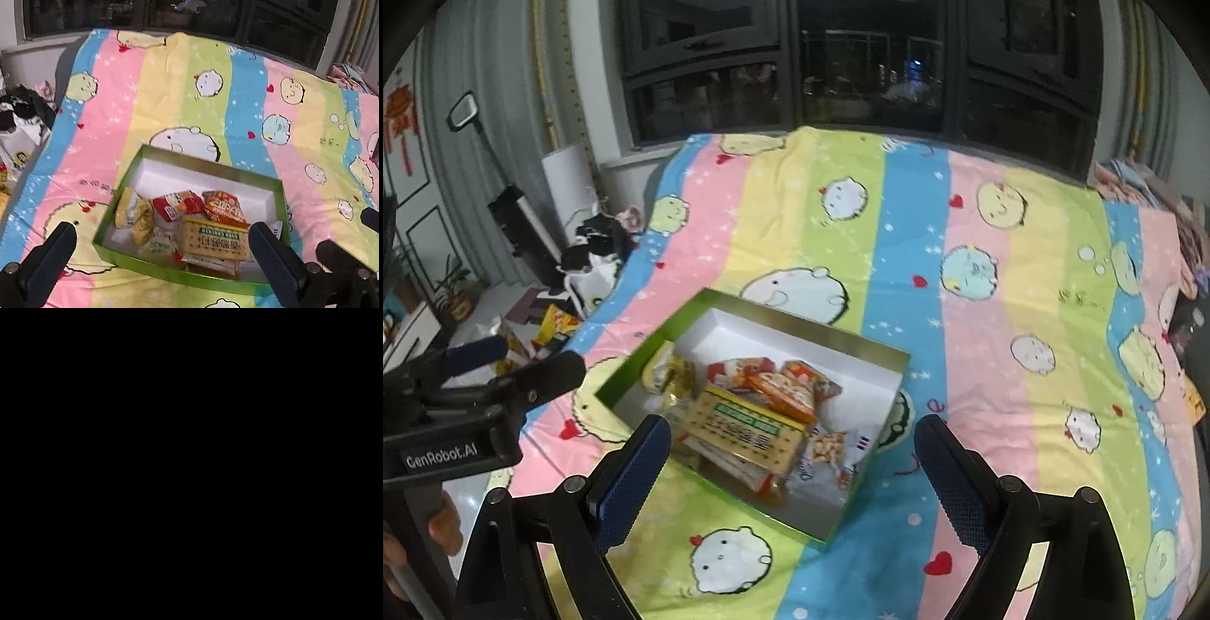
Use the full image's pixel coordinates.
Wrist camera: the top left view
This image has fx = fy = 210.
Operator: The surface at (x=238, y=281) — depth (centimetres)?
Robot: 21 cm
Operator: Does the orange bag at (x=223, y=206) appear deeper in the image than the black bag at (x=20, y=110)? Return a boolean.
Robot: false
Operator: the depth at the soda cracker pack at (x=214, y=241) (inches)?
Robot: 10 in
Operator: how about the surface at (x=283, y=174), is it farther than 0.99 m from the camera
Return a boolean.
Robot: false
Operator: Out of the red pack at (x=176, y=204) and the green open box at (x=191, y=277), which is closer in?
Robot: the green open box
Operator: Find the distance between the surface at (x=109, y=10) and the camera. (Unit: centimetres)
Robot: 84 cm
